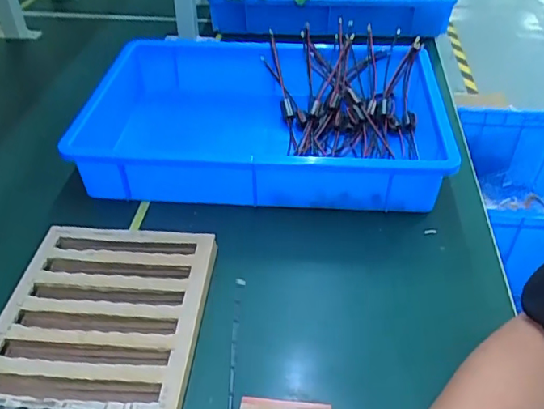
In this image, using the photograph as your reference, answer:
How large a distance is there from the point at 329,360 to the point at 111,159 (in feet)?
0.973

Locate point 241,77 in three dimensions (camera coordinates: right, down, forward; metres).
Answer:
(-0.042, -0.175, 0.728)

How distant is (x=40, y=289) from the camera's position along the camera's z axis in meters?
0.491

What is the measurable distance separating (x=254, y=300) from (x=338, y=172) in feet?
0.516

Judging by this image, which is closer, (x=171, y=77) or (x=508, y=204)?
(x=171, y=77)

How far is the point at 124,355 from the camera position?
1.472 ft

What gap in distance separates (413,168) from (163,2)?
509mm

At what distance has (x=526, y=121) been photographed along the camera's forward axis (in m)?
1.247

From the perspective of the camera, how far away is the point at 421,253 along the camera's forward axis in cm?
55.8

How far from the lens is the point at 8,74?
84.9cm

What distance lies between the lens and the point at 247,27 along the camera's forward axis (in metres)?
0.817

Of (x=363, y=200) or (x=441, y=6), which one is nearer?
(x=363, y=200)

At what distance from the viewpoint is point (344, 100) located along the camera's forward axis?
0.693 m

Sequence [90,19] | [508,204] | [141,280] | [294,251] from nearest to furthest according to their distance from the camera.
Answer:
[141,280]
[294,251]
[90,19]
[508,204]

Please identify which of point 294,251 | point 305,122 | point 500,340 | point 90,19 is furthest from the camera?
point 90,19

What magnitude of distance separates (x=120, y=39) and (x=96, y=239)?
1.503 feet

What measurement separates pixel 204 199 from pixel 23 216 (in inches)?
7.38

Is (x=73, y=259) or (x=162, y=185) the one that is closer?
(x=73, y=259)

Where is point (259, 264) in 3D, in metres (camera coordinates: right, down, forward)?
(-0.013, 0.062, 0.545)

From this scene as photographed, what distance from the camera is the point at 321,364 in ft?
1.518

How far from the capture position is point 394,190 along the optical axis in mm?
566

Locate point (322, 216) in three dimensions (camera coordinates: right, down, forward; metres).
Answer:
(0.057, 0.014, 0.595)

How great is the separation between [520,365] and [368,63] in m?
0.493
